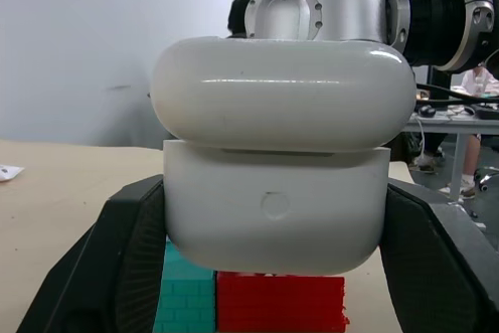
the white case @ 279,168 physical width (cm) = 2.7
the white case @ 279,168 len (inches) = 1.9
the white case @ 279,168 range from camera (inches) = 3.3
